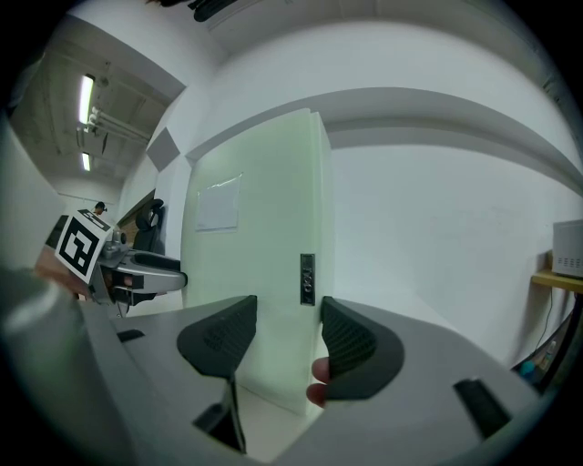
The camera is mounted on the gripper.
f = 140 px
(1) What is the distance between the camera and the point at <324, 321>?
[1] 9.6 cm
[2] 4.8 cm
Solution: 1
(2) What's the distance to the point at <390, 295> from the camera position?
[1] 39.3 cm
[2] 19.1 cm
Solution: 1
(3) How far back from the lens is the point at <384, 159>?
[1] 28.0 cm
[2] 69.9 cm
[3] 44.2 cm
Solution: 3
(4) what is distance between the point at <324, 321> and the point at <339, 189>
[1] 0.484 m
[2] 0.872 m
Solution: 1
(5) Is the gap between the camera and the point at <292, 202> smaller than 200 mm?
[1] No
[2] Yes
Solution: 2
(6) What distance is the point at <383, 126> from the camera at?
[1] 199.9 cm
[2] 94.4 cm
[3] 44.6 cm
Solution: 3
